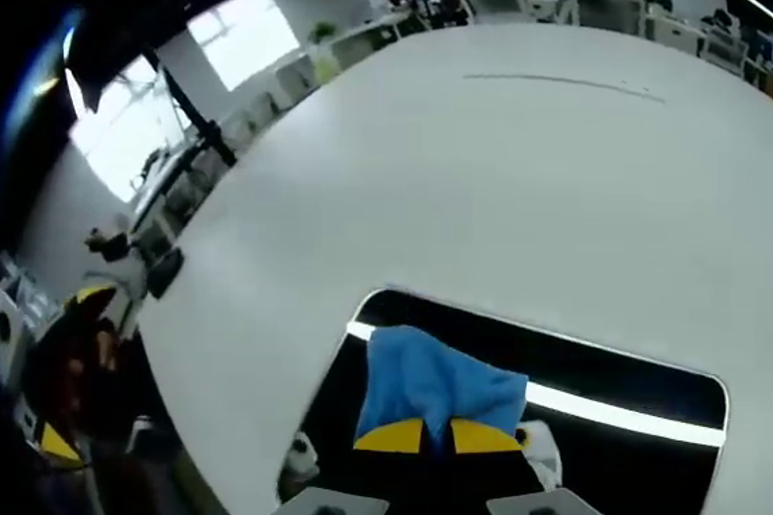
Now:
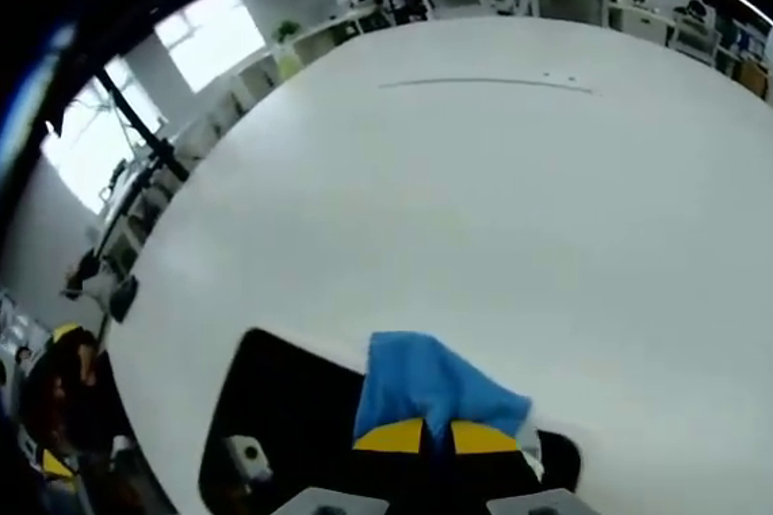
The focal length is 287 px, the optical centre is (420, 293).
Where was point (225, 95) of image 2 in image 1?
[260, 94]
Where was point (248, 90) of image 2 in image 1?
[283, 89]
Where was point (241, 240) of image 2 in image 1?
[341, 203]
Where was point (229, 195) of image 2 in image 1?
[310, 165]
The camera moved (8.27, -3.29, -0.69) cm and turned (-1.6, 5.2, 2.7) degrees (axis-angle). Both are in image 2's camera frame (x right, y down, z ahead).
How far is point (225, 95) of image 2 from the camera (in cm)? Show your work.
Same point in image 1: (260, 94)
Lens distortion: too large to triangulate
Depth by eye ≈ 284.2 cm
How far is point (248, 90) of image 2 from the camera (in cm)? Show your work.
Same point in image 1: (283, 89)
Lens distortion: too large to triangulate
Depth by eye ≈ 292.6 cm
